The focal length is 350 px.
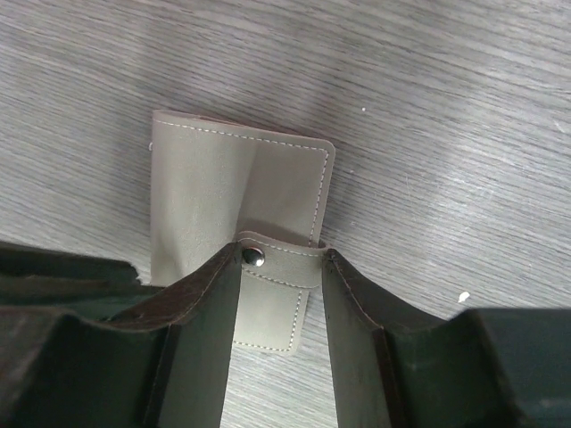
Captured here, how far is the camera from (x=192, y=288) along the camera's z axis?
0.313ft

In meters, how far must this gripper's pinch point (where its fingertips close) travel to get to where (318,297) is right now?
0.038

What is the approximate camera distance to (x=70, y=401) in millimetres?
38

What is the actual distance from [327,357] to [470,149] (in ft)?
0.403

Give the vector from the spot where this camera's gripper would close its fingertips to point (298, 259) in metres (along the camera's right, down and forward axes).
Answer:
(0.008, 0.001, 0.000)

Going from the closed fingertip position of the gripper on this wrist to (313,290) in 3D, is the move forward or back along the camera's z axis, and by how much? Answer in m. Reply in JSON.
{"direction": "forward", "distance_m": 0.023}

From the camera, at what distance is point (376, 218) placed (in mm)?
154

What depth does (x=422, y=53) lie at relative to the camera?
13.0cm

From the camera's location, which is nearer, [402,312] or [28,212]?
[402,312]

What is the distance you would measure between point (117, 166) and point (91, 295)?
0.078m

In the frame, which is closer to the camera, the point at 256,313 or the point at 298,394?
the point at 256,313

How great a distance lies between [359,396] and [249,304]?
0.093 m

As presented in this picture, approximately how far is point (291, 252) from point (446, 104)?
8.5cm

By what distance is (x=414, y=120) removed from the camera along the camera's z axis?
0.138m

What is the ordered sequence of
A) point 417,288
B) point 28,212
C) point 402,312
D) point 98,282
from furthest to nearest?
point 28,212 > point 417,288 > point 98,282 > point 402,312

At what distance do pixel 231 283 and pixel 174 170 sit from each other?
58 millimetres

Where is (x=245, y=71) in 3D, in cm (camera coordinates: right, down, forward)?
(-1.7, -5.9, 14.4)

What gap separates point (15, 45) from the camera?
0.159 metres

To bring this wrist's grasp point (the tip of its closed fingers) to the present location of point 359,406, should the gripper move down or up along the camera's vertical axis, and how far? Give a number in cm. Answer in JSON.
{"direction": "down", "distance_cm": 2.5}

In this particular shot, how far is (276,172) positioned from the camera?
142mm

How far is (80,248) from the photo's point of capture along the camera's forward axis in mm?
191

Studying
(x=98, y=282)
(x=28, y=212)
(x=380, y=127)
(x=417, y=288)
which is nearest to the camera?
(x=98, y=282)

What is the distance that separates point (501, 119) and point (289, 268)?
10.3 cm

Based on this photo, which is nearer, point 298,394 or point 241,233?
point 241,233

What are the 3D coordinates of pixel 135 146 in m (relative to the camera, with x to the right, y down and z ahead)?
(-0.072, -0.032, 0.165)

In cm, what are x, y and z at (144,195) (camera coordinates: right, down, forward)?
(-7.1, -0.9, 17.3)

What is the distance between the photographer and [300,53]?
0.138 meters
